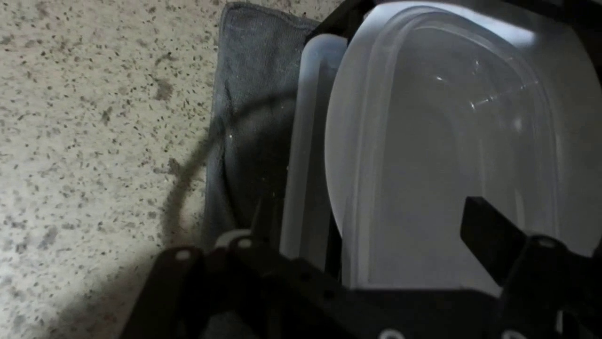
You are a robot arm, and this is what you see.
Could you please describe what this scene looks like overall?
A pale, speckled countertop fills the left side, with a grey cloth lying on it. On the right are a translucent, plastic-looking container and a rounded white item, along with a narrow translucent piece beside them. Dark gripper parts are visible along the bottom edge.

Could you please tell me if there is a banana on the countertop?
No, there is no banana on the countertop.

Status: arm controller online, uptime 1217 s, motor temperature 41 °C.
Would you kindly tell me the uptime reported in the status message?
The reported uptime is 1217 s.

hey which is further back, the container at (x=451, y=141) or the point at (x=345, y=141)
the container

